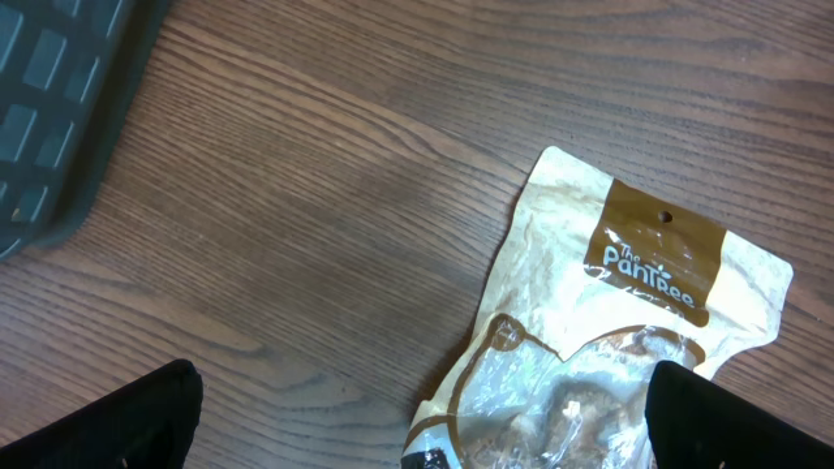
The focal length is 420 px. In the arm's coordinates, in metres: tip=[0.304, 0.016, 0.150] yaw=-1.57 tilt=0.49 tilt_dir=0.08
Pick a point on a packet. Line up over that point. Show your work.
Packet: pixel (630, 287)
Where the gripper would land: (427, 301)
Offset right in the picture ≈ 0.105 m
Offset up in the picture ≈ 0.013 m
Picture right, in the arm's axes = (cos(yaw), sin(yaw)) = (cos(-1.57), sin(-1.57)) = (0.001, -1.000)
Picture up, in the arm's axes = (-sin(yaw), cos(yaw)) = (1.000, 0.001)
Move = offset right * picture right + offset up * picture up = 0.105 * (0.001, -1.000) + 0.013 * (1.000, 0.001) = (0.013, -0.105) m
Goal = tip + move = (0.304, 0.016) + (0.013, -0.105) = (0.317, -0.089) m
Distance to move = sqrt(0.013^2 + (-0.105)^2) = 0.106 m
Lined up before the move (within 0.02 m)? 0.106 >= 0.02, so no
